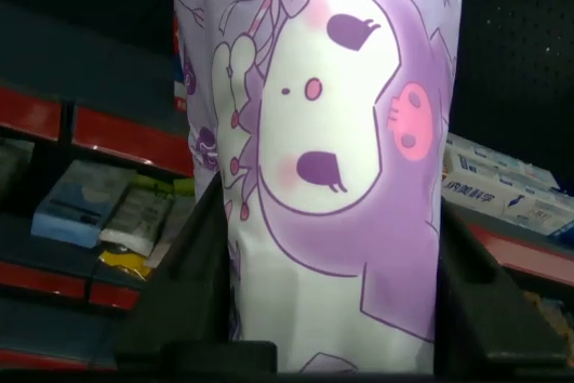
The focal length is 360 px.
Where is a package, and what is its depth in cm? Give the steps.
Position in the image: (75, 210)
Edge pixels: (54, 187), (109, 217)
Size in the image = √((109 - 54)² + (217 - 187)²) = 63 px
Physical size ≈ 12.6 cm
Distance from the camera = focal length · physical size / size in the image = 360 · 12.6 / 63 = 72.0 cm
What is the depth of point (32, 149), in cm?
78.5
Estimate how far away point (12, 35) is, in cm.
42.5
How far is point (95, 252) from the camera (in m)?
0.718
